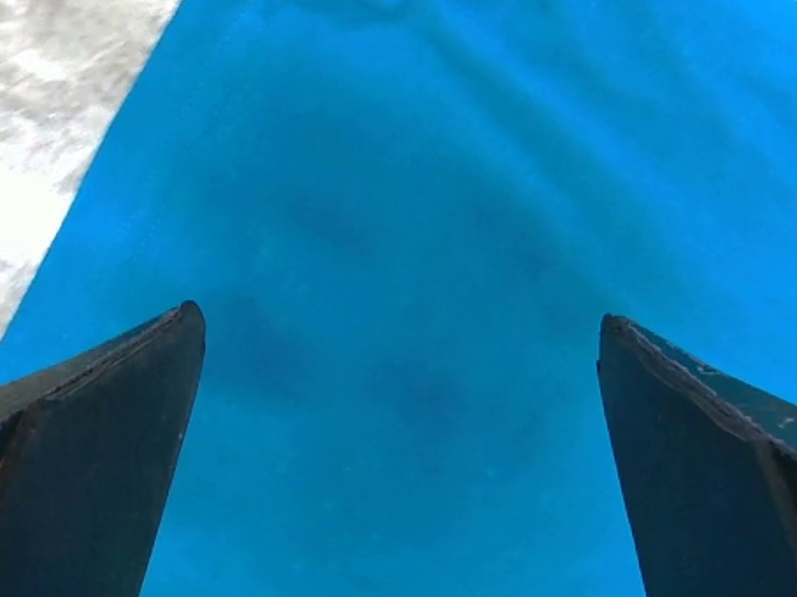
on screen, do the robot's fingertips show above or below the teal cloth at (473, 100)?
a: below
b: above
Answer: a: below
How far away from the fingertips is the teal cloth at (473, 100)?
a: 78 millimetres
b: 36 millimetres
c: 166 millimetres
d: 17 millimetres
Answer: a: 78 millimetres
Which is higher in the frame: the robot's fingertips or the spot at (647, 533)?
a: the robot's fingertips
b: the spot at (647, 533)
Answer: a: the robot's fingertips
